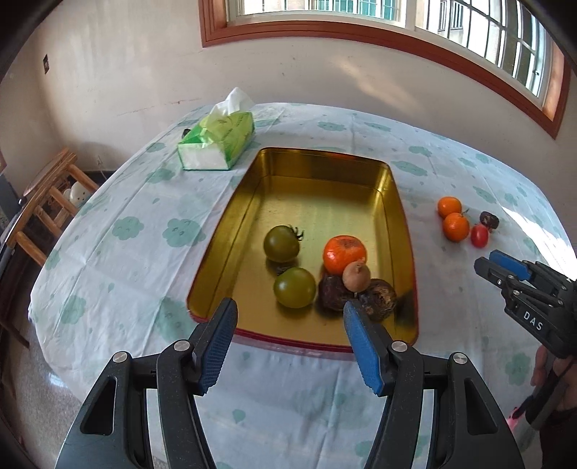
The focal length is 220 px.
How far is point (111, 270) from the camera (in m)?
0.220
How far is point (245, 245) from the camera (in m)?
0.241
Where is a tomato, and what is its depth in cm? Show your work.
Pixel: (295, 287)
Endpoints: (273, 287), (316, 287)
Apparent span = 316 - 273 = 43 px
True span ≈ 3.6 cm
Distance from the camera = focal length × true span / apparent span = 220 × 3.6 / 43 = 18.4 cm
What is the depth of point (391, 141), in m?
0.409
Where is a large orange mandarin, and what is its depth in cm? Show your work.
Pixel: (343, 249)
Endpoints: (323, 263), (361, 242)
Apparent span = √((361 - 323)² + (263 - 242)²) = 43 px
True span ≈ 4.1 cm
Distance from the camera = focal length × true span / apparent span = 220 × 4.1 / 43 = 21.0 cm
